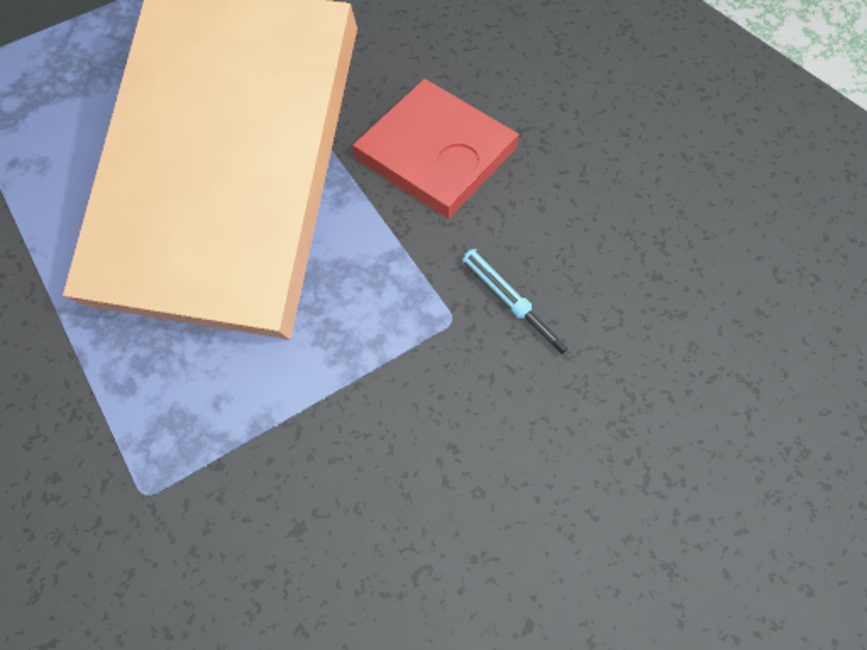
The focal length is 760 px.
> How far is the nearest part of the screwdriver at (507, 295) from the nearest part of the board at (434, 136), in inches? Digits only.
1.6
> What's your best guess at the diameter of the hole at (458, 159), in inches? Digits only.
1.3
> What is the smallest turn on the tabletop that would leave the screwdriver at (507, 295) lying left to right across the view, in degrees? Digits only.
51
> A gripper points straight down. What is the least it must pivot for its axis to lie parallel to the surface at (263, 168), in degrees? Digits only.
74
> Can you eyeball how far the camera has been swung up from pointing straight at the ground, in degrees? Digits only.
27
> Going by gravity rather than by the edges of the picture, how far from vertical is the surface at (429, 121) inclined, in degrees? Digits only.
90
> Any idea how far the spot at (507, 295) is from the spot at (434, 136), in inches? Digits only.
6.3
